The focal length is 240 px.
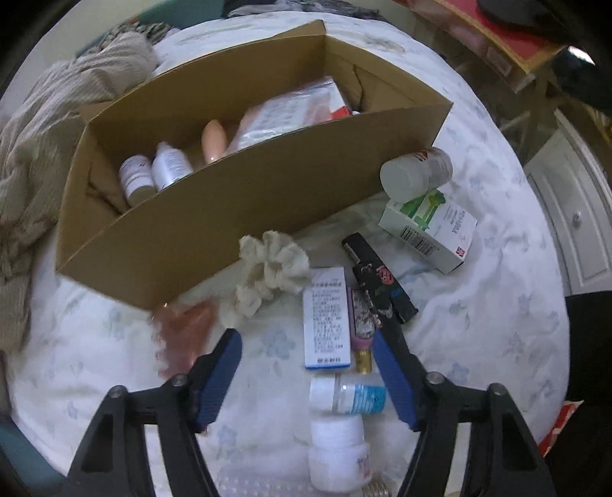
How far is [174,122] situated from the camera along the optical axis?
0.188 m

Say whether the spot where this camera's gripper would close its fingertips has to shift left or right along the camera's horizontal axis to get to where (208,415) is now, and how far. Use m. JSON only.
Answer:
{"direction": "left", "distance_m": 0.035}

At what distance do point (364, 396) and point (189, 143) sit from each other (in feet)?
0.980

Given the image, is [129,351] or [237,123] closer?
[129,351]

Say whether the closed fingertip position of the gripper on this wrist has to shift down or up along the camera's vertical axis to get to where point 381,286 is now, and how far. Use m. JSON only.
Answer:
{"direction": "up", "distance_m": 0.022}

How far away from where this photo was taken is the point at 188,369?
0.145 m

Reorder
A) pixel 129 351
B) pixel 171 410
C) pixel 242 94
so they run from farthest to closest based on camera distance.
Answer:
1. pixel 242 94
2. pixel 129 351
3. pixel 171 410

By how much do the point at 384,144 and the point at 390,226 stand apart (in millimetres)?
68

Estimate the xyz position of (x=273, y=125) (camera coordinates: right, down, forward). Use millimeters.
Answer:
(-28, -118, 167)

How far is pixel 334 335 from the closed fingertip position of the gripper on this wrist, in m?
0.019

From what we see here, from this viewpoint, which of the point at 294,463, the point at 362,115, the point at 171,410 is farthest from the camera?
the point at 294,463

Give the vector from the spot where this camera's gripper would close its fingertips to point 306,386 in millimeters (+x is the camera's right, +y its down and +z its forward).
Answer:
(0, 45, 15)

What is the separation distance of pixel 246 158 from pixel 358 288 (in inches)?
4.63

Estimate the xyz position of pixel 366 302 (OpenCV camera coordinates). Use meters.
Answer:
(0.039, 0.023, 0.155)

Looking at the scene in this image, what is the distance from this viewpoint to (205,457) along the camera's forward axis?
12.0 cm

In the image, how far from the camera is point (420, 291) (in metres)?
0.170

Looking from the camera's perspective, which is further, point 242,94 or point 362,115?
point 242,94

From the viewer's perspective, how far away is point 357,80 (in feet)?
0.617

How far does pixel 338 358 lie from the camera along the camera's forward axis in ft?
0.429

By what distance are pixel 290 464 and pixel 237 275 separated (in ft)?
0.479

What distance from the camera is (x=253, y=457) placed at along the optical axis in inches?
4.85

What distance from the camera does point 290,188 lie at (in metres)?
0.131

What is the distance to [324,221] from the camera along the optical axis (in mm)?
188

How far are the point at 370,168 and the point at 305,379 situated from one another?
155 mm

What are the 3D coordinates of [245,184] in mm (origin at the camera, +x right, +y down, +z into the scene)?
(-30, -41, 108)

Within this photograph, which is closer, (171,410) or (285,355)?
(171,410)

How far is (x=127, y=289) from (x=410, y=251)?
212 millimetres
